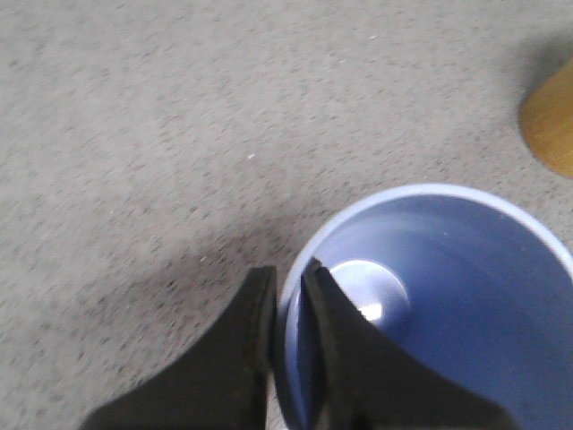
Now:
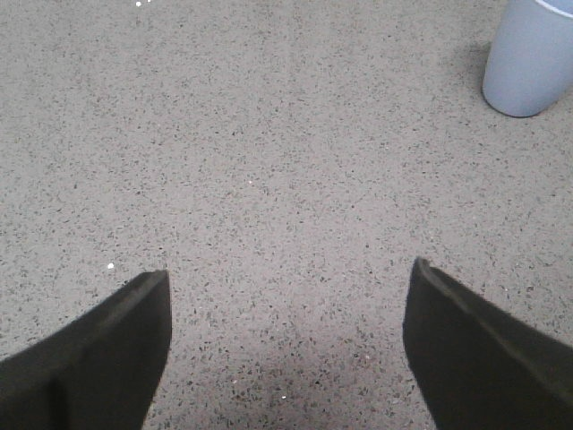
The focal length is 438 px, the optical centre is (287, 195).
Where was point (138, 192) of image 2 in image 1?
out of view
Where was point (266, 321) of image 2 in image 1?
out of view
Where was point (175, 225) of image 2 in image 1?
out of view
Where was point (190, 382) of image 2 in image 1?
out of view
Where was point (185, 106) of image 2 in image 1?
out of view
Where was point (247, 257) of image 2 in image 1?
out of view
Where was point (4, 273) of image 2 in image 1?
out of view
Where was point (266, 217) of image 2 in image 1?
out of view
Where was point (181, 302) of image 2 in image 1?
out of view
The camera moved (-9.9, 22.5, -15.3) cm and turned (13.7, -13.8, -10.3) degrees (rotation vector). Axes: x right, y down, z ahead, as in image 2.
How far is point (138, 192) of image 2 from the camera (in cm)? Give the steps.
Match in image 1: out of view, so can't triangulate
Depth ≈ 33.2 cm
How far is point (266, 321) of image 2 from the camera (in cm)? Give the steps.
Match in image 1: out of view, so can't triangulate
Depth ≈ 28.1 cm
